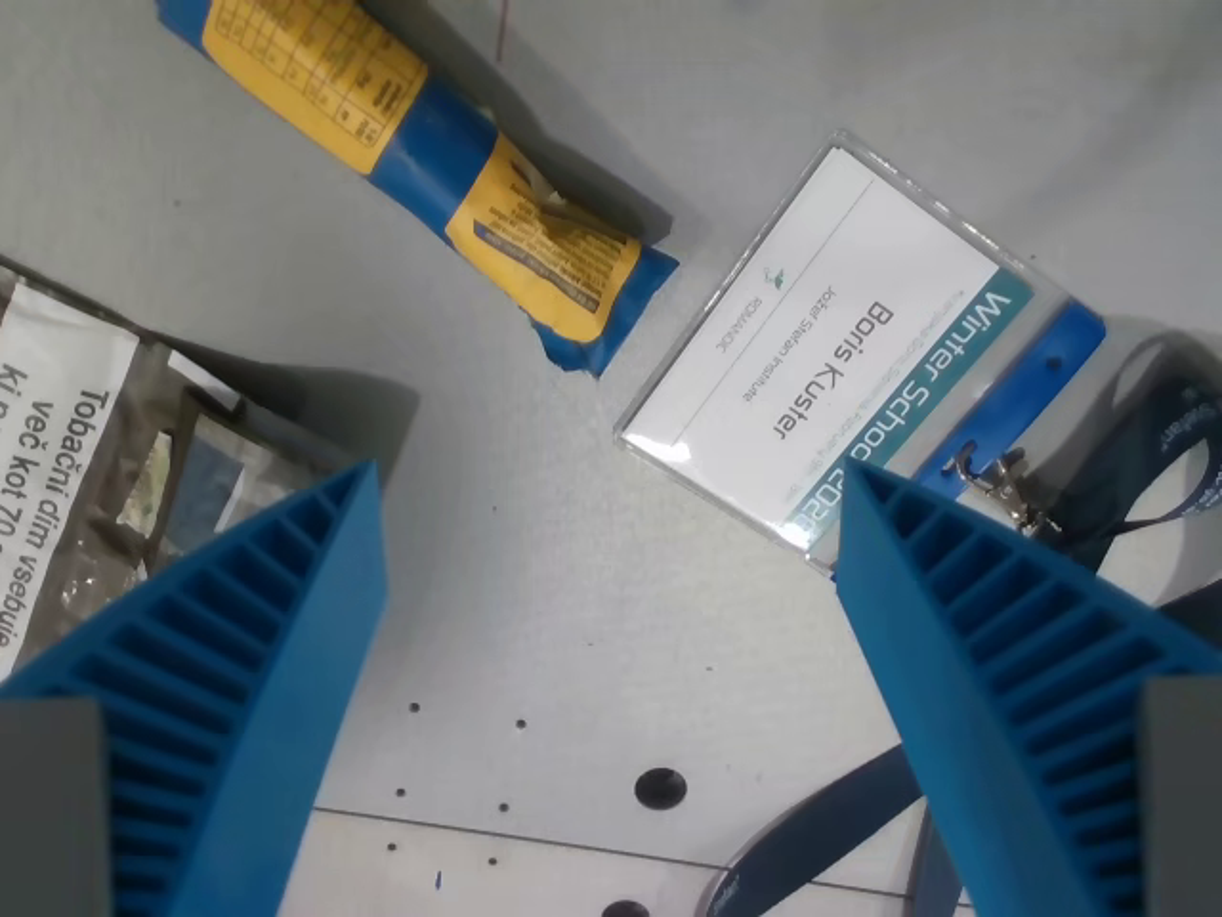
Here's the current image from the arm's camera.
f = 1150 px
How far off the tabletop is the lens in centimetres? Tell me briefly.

It's 31.8 cm up.

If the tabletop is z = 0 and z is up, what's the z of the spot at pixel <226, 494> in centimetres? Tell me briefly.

Its height is 2.5 cm.

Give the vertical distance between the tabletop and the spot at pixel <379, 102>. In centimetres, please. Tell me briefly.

Its height is 3.3 cm.

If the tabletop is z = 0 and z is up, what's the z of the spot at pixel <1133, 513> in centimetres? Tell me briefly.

It's 1.5 cm up.

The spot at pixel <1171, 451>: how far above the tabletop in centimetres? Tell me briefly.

It's 2.5 cm up.

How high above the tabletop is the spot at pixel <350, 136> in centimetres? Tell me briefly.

It's 3.2 cm up.

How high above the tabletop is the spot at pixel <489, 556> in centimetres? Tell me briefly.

It's 0.0 cm up.

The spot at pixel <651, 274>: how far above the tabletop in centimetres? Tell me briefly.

Its height is 1.9 cm.

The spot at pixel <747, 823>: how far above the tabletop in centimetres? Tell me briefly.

Its height is 0.0 cm.

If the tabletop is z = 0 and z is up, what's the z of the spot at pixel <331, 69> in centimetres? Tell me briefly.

It's 3.4 cm up.

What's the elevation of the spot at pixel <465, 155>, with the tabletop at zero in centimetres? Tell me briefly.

Its height is 3.0 cm.

